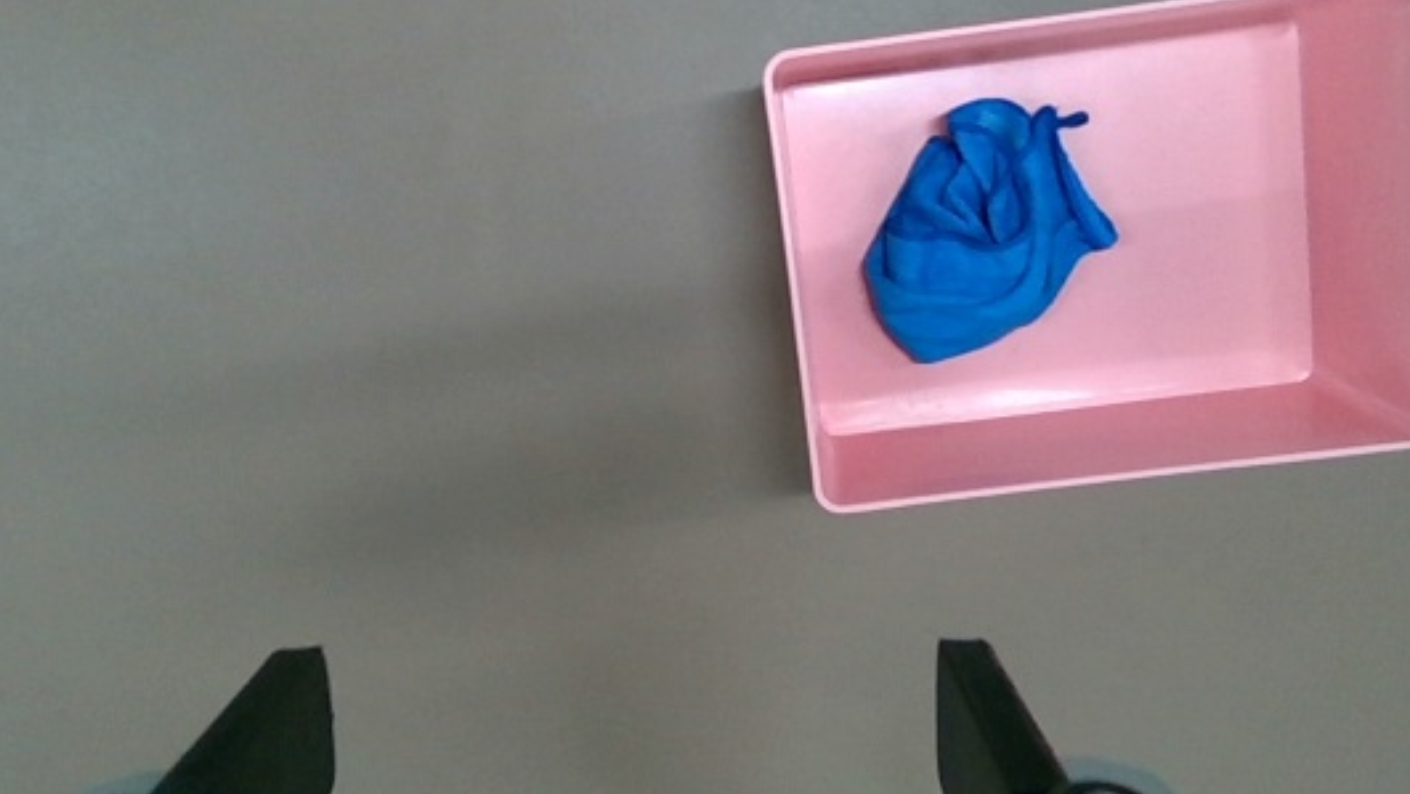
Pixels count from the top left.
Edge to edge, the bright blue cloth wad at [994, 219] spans 5.5 inches.
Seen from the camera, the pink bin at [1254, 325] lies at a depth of 23.9 inches.
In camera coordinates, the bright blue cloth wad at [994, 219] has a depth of 22.5 inches.
